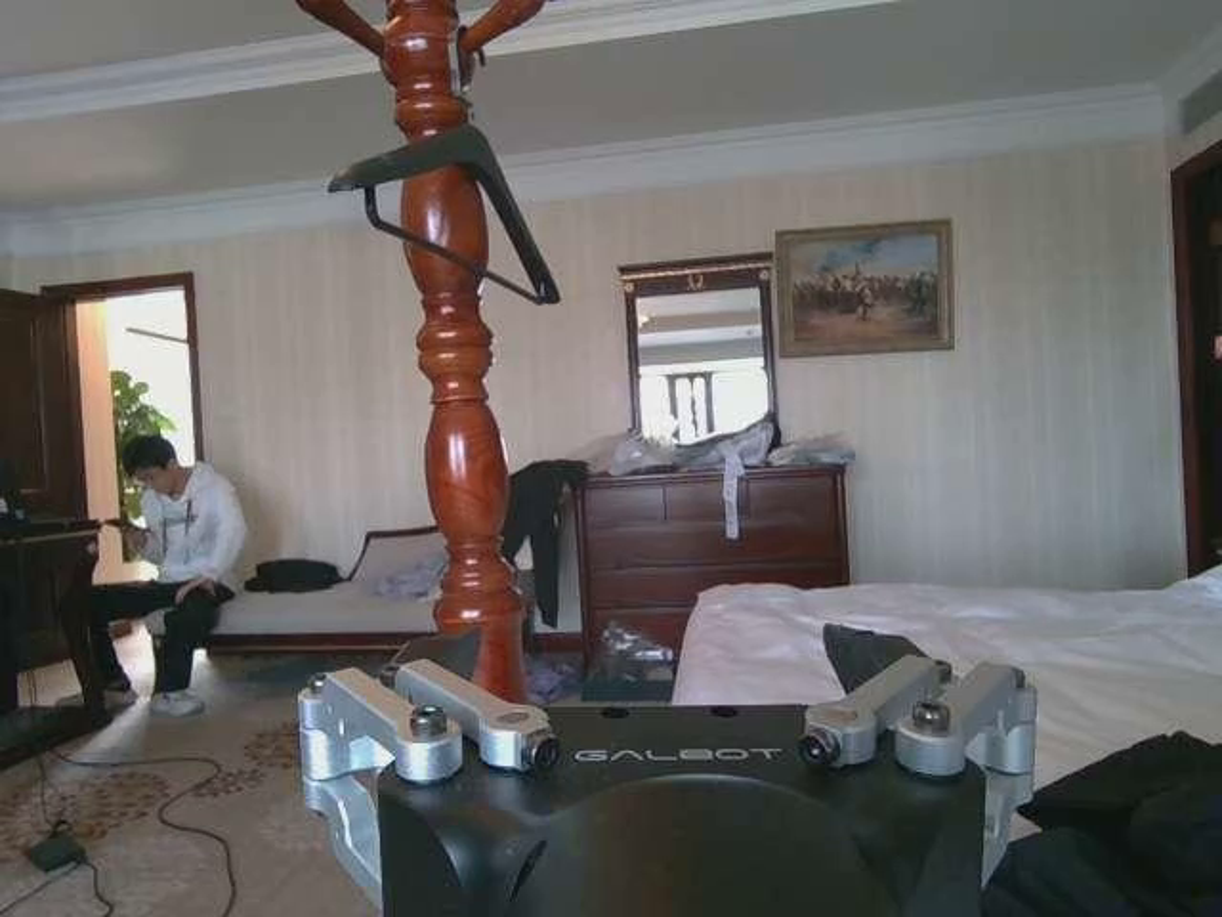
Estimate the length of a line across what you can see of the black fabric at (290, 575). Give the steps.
True size ≈ 40.1 cm
Edge pixels: (256, 575), (338, 575)
Size in the image = 338 − 256 = 82 px
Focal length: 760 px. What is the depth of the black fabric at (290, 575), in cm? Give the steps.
Distance from the camera = focal length × true size ÷ size in the image = 760 × 40.1 ÷ 82 = 371.7 cm
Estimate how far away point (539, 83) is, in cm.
307.7
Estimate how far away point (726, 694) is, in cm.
104.8
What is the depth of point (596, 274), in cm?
380.4
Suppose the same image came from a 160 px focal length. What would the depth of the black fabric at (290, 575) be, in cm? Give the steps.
Distance from the camera = focal length × true size ÷ size in the image = 160 × 40.1 ÷ 82 = 78.2 cm
